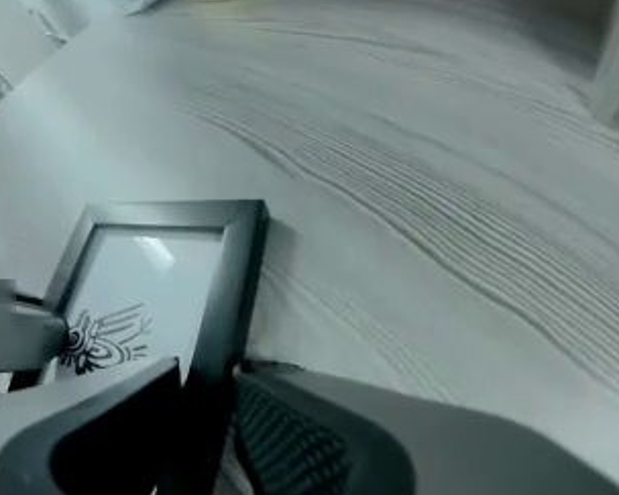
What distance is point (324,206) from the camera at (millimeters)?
The depth is 147 millimeters.
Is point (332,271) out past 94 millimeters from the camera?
Yes
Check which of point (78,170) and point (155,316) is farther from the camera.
Point (78,170) sits farther back.
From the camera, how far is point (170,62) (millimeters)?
Looks like 239 millimeters.
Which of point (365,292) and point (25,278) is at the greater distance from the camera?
That's point (25,278).
